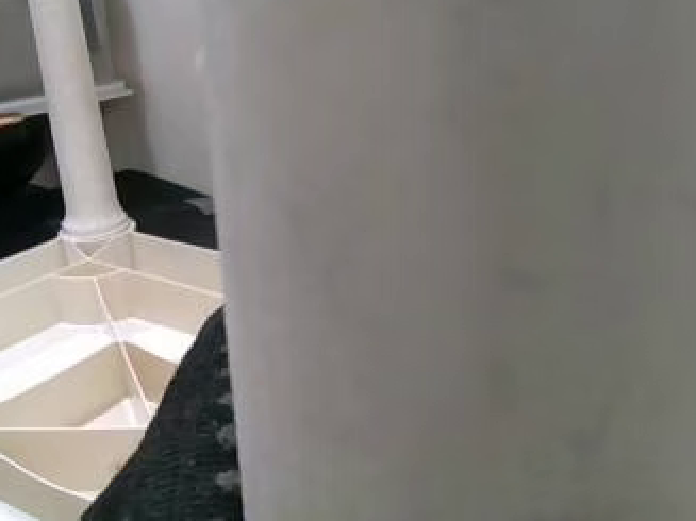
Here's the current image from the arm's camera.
Need to know if point (5, 473) is further from the camera than point (167, 311).
A: No
B: Yes
Answer: A: No
I want to know how far point (475, 256) is from the camera.
A: 55 millimetres
B: 158 millimetres
C: 79 millimetres
D: 112 millimetres
Answer: A: 55 millimetres
Distance from point (90, 390) to point (11, 141)?
A: 392 millimetres
B: 273 millimetres
Answer: A: 392 millimetres
closer to camera: point (11, 141) or point (90, 390)?
A: point (90, 390)
B: point (11, 141)
Answer: A: point (90, 390)
Find the distance between point (130, 315) and the camera.
A: 1839 millimetres
B: 960 millimetres
C: 501 millimetres
D: 262 millimetres
Answer: C: 501 millimetres
